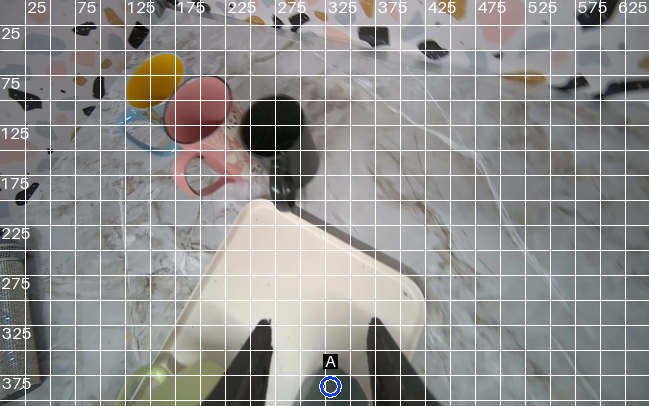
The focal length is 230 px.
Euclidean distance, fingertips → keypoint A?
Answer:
roughly 20.0 centimetres
